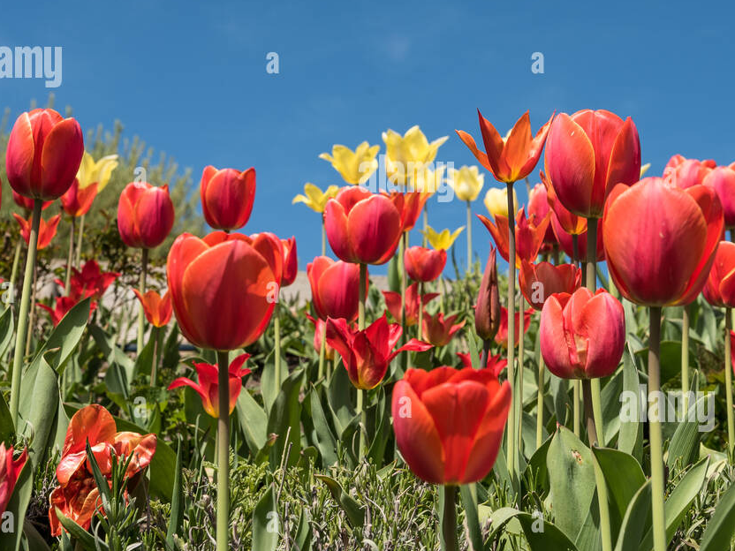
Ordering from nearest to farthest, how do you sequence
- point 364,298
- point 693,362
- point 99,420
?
point 99,420, point 364,298, point 693,362

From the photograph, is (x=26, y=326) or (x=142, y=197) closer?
(x=26, y=326)

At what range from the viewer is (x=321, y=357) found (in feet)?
10.3

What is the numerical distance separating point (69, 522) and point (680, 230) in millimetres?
1326

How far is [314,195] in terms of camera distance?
4.27 metres

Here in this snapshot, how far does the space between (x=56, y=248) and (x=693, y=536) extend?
7.98m

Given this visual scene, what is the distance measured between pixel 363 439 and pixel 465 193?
9.40 ft

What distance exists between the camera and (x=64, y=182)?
2128 mm

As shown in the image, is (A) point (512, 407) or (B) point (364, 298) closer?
(A) point (512, 407)

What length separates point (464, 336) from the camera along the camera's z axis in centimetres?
487

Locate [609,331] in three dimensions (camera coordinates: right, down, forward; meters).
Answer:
(0.41, 0.09, 1.36)

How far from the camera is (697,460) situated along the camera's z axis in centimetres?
249

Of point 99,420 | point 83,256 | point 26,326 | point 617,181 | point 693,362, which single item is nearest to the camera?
point 617,181

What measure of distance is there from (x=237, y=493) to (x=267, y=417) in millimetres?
609

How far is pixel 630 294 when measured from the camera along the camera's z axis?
1.19 m

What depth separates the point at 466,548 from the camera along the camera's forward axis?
6.32 ft

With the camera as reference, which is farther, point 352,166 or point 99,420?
point 352,166

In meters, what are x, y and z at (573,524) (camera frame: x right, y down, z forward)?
(0.42, 0.51, 1.70)

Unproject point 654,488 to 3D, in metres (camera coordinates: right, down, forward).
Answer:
(0.43, 0.32, 1.24)

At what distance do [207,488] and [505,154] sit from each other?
1.27m

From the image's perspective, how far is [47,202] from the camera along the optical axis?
7.42 feet

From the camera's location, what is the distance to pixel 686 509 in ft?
6.02

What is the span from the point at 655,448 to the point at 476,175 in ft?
13.2
